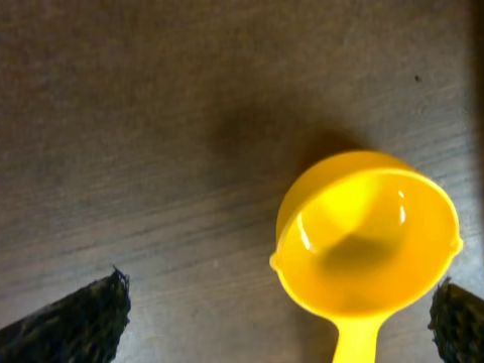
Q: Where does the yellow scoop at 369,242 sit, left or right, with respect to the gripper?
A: Right.
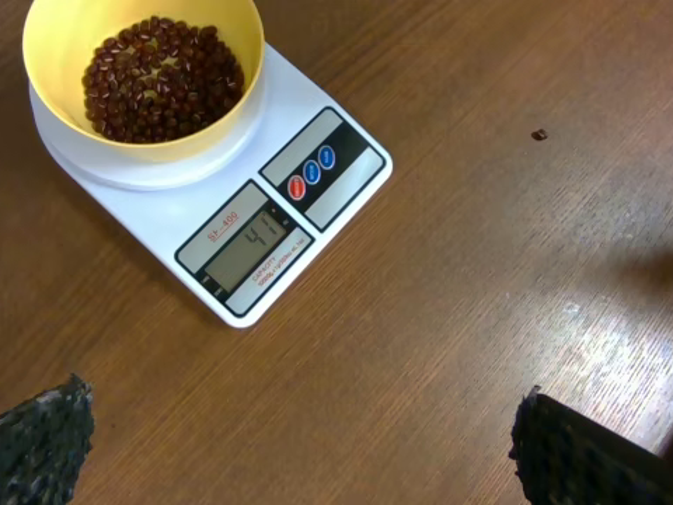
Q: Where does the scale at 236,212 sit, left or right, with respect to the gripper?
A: Left.
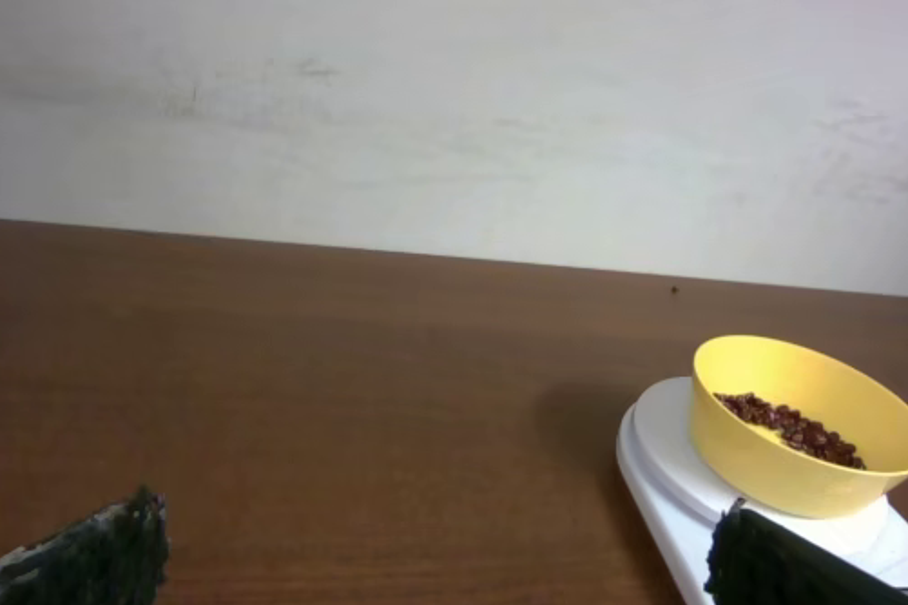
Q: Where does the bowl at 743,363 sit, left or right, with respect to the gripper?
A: Right.
